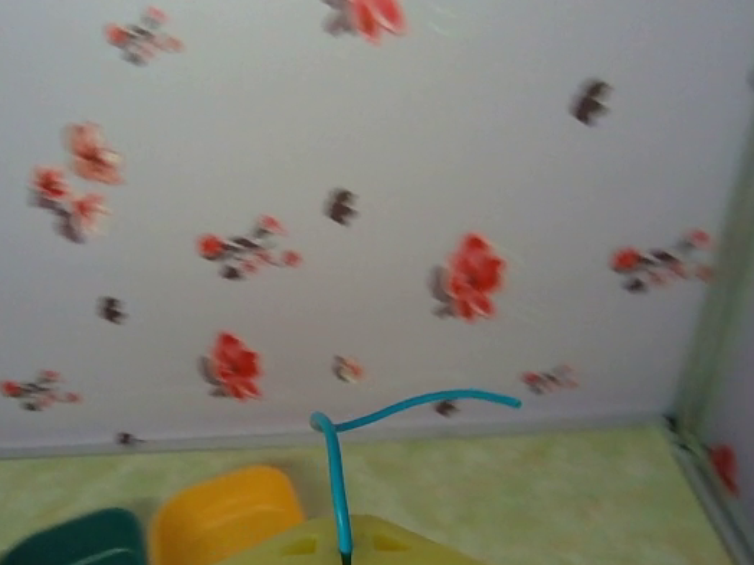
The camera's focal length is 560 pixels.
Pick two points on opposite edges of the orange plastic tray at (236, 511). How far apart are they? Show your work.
Actual span ≈ 16.7 cm
Edge pixels: (150, 549), (291, 484)
Span in pixels = √((291 - 150)² + (549 - 484)²) = 155 px
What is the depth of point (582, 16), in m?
0.501
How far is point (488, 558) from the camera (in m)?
0.606
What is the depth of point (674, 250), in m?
0.622
